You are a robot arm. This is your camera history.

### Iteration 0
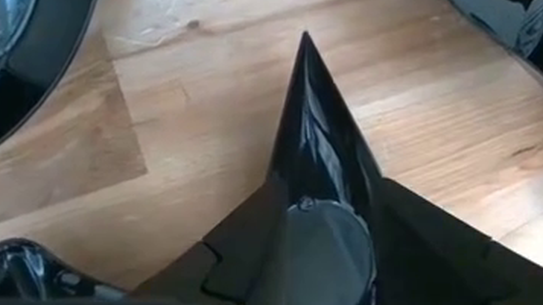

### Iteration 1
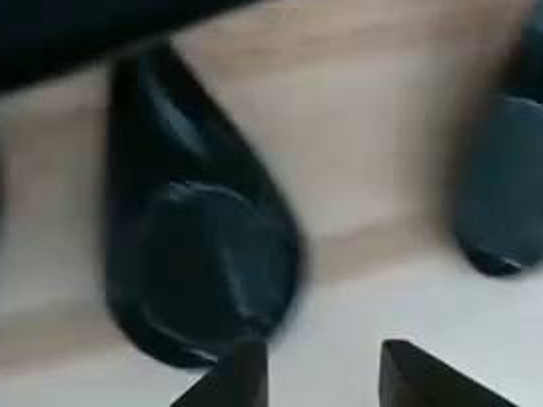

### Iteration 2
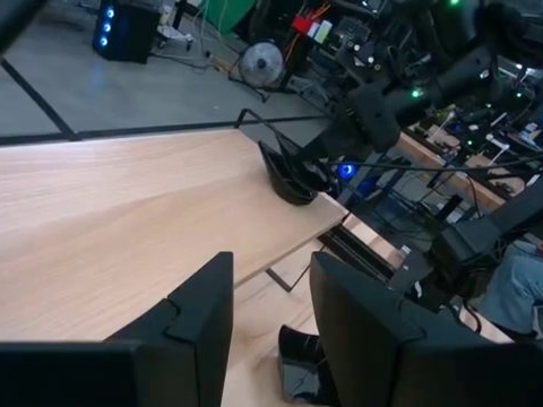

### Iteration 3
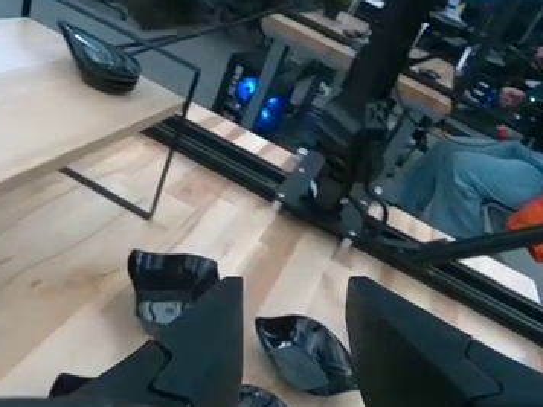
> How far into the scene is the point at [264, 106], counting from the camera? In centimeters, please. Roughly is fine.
210 cm
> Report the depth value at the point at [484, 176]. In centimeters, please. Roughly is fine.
206 cm
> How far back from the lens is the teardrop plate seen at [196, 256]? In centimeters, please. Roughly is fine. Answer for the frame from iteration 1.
16 cm
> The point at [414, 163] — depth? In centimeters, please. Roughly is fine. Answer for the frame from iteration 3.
235 cm
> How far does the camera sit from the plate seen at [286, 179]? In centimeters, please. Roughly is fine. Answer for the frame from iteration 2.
43 cm
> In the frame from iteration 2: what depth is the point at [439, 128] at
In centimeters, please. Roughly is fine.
215 cm
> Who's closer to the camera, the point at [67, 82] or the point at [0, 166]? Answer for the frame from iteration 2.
the point at [0, 166]
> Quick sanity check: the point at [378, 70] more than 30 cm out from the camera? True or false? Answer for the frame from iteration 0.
false
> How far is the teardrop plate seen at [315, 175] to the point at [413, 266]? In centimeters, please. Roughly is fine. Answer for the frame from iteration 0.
5 cm
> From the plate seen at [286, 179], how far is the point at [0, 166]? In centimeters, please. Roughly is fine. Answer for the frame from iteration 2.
28 cm
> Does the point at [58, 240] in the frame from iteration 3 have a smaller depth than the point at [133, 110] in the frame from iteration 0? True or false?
false
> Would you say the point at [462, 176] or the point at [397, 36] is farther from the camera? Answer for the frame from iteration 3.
the point at [462, 176]
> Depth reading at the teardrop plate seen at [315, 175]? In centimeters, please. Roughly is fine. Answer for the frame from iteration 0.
12 cm
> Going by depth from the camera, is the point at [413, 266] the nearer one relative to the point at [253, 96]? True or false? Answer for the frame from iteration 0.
true
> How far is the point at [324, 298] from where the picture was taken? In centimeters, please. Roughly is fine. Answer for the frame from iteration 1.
18 cm
